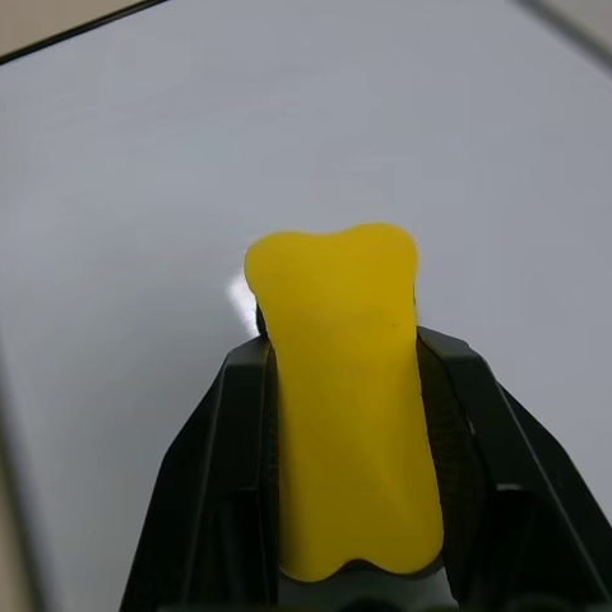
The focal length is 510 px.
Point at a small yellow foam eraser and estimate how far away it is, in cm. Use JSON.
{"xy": [332, 292], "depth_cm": 9.5}
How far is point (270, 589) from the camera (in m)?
0.065
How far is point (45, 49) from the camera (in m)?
0.179
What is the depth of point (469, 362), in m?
0.079
